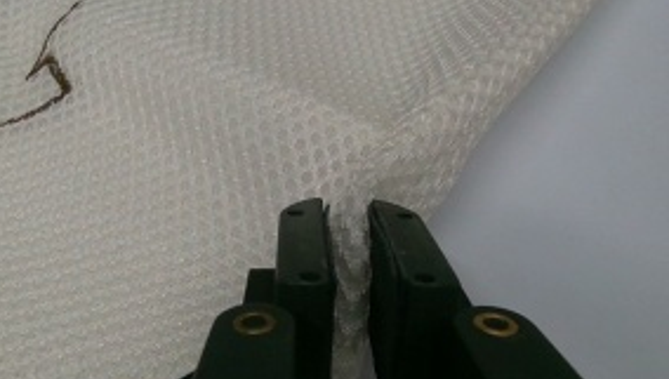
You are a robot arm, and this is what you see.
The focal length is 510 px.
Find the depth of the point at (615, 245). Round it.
I'd estimate 14 centimeters.
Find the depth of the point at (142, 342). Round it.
I'd estimate 12 centimeters.
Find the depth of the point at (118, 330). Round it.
I'd estimate 12 centimeters.
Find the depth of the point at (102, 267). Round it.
I'd estimate 13 centimeters.
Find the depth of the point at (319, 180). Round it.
I'd estimate 14 centimeters.
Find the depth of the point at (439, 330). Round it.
I'd estimate 7 centimeters.
